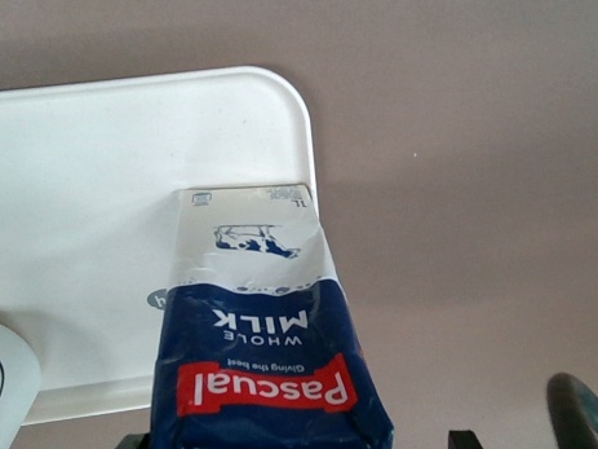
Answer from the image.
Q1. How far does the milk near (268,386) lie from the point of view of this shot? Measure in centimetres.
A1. ~14.9cm

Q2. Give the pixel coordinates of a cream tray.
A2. (87,203)

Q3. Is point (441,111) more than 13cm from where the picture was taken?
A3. yes

